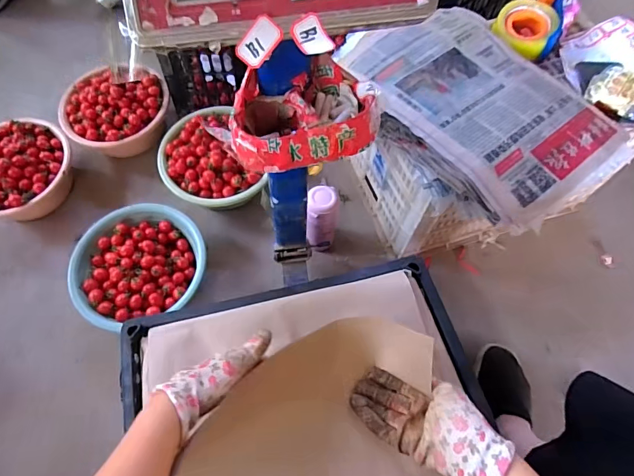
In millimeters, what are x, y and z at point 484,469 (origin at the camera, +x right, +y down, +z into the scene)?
(151, 211, 383)

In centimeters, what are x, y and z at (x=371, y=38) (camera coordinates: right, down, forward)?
(9.1, -34.5, 70.7)

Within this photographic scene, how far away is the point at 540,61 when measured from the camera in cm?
78.1

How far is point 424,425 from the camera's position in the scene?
1.418 ft

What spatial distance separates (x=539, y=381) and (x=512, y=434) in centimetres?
15.3

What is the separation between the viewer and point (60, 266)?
831 mm

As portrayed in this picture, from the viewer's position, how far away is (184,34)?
1.004 ft

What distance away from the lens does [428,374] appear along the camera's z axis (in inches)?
16.93

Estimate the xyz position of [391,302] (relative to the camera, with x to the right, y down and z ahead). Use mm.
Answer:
(95, 83, 532)

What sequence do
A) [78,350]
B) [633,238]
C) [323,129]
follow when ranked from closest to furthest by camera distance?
[323,129]
[78,350]
[633,238]

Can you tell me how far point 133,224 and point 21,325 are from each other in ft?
1.027

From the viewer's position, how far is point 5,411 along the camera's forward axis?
0.715 meters

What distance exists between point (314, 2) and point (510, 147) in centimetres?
39.3

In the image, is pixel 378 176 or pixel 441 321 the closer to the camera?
pixel 441 321

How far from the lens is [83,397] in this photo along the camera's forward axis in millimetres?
768

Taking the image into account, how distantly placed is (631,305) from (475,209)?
1.515 feet

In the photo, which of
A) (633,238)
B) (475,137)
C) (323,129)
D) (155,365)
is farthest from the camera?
(633,238)

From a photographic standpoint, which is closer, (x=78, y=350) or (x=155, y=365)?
(x=155, y=365)

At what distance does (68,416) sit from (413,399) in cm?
68.3

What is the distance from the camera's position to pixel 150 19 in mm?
297

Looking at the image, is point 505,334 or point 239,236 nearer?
point 505,334

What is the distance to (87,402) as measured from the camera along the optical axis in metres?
0.767

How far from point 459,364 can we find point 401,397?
0.087 meters
